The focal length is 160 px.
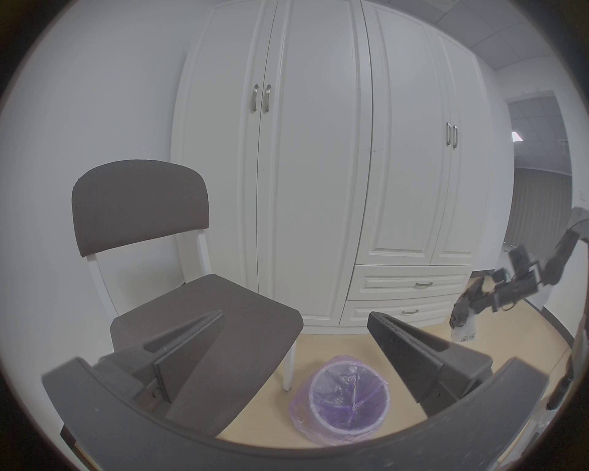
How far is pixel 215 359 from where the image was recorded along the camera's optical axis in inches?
8.87

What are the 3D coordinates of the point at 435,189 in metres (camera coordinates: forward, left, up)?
(0.510, -0.587, 0.194)

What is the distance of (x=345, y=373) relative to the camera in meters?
0.374

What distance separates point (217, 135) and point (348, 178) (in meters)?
0.510

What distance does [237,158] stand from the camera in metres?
0.523

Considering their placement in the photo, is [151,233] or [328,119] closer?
[151,233]

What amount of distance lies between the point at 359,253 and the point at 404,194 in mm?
293

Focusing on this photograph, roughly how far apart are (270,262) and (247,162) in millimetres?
396

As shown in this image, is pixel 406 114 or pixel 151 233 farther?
pixel 406 114

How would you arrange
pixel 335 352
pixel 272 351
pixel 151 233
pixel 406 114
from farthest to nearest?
pixel 335 352
pixel 406 114
pixel 151 233
pixel 272 351

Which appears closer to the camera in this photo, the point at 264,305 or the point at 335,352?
the point at 264,305

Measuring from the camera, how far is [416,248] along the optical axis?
59.1cm

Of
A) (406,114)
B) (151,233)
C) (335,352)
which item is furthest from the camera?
(335,352)

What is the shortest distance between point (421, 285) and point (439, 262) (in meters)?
0.140

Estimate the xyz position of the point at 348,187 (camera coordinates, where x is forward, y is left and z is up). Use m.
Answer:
(0.535, -0.196, 0.175)

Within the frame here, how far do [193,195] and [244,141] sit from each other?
0.857ft

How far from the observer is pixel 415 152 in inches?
18.70

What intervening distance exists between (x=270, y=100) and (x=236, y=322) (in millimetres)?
688

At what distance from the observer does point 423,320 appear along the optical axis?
72.2 cm

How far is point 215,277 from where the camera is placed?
0.487m

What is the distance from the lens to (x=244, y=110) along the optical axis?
46.7 centimetres

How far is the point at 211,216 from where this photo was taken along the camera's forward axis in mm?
593

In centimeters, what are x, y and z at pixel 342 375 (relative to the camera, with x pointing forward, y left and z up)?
(36.8, -14.6, -41.7)
